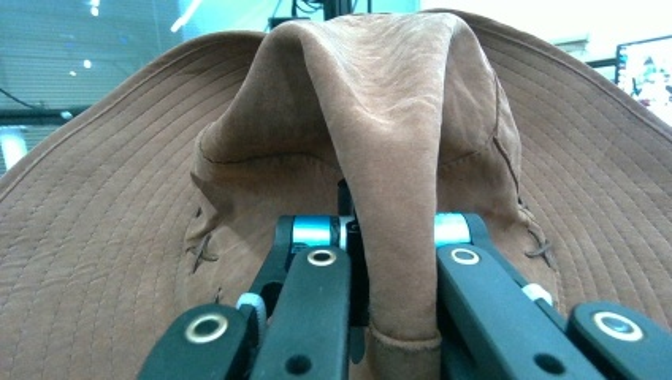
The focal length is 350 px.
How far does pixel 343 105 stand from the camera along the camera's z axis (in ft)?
0.27

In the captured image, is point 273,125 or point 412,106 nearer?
point 412,106

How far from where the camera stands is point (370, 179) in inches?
2.92

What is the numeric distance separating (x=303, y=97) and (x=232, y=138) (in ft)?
0.14

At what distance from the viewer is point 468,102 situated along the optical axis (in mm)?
138

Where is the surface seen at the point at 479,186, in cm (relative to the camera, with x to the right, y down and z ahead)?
(6.5, -0.2, 15.6)

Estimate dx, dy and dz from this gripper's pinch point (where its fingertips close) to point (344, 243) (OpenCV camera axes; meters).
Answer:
(-0.007, 0.007, -0.025)

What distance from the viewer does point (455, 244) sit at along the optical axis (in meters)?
0.08

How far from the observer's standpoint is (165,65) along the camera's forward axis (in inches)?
8.05

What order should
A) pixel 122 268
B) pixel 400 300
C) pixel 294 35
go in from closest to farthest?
1. pixel 400 300
2. pixel 294 35
3. pixel 122 268

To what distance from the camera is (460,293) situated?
0.06 m

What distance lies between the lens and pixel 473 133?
14.1 cm

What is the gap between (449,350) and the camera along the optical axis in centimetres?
6.8

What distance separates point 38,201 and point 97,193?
24 millimetres

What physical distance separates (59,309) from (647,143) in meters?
0.29

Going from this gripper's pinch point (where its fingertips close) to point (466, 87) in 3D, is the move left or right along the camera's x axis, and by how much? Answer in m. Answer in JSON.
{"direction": "right", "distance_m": 0.044}

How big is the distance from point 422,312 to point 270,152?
0.380 ft

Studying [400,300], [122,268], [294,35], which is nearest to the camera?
[400,300]

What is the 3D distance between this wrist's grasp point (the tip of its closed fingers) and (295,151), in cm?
6.5

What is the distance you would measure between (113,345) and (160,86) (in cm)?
14.1

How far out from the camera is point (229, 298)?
0.16m

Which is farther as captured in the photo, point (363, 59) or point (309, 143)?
point (309, 143)

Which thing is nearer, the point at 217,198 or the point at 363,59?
the point at 363,59

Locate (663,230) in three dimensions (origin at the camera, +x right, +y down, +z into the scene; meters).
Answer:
(0.153, 0.019, 0.160)

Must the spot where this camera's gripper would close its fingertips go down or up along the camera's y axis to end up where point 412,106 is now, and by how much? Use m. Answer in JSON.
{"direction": "up", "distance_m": 0.026}

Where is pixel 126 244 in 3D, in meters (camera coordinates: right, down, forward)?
(-0.107, 0.028, 0.175)

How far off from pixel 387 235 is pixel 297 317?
0.99 inches
